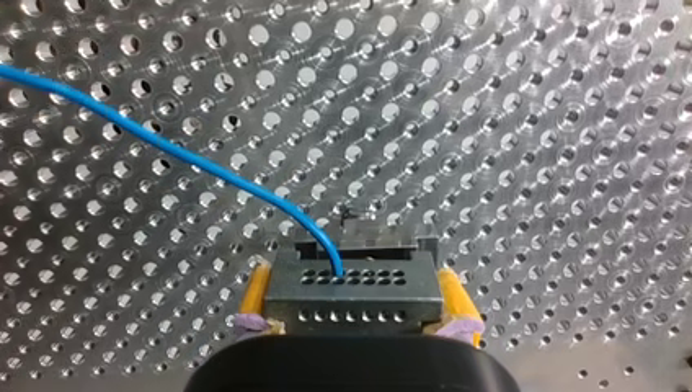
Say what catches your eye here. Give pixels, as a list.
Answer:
- grey connector (351,285)
- blue cable (164,142)

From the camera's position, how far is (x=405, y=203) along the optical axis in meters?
0.264

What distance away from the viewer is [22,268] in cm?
27.7

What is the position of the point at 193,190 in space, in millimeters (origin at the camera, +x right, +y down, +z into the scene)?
(-81, -10, 259)

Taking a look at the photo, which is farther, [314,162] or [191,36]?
[314,162]

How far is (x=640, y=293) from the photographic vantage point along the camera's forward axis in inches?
11.75

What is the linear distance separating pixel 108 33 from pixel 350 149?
0.409 ft

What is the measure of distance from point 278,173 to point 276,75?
50 millimetres

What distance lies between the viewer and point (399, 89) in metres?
0.241

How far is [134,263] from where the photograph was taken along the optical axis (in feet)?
0.910

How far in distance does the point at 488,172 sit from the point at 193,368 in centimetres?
21.1

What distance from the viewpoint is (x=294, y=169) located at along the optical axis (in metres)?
0.256

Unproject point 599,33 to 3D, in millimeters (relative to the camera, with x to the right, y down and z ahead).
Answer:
(119, -83, 233)

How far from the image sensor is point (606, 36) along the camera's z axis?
0.233 meters

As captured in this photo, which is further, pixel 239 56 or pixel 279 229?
pixel 279 229

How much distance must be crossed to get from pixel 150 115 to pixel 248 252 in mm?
87

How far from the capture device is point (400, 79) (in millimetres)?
239

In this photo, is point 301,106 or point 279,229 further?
point 279,229
